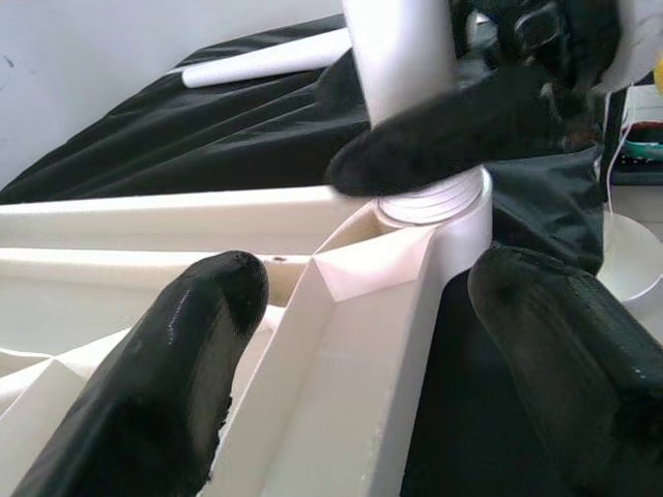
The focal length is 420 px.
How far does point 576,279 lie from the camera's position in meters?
0.07

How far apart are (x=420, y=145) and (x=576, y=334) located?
0.09 meters

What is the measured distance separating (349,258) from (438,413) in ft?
0.23

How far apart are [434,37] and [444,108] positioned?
2.5 cm

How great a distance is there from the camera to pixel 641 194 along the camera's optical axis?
91.5cm

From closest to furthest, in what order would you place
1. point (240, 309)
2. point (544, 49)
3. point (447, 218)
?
1. point (240, 309)
2. point (544, 49)
3. point (447, 218)

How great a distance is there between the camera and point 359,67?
152 millimetres

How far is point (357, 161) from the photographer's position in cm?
14.6

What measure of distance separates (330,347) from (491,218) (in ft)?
0.31

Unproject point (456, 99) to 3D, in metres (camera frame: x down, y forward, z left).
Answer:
(-0.046, 0.130, -0.038)

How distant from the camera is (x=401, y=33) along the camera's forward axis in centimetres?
13.5

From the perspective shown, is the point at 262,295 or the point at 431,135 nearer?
the point at 262,295

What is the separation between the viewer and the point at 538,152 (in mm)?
133

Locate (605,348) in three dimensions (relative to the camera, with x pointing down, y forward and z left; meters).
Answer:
(0.015, 0.061, -0.039)

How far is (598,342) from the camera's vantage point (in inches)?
2.43

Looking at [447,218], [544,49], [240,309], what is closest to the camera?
[240,309]

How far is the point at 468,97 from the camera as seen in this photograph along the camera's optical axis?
0.13m

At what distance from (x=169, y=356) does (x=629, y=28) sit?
0.436 feet

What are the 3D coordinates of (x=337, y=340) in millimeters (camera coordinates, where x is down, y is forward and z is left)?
(39, 177, -1)

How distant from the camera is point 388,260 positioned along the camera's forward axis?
0.18 m

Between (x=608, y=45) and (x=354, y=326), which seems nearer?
(x=608, y=45)

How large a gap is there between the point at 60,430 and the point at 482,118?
0.12 m

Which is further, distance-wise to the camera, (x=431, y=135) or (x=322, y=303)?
(x=322, y=303)
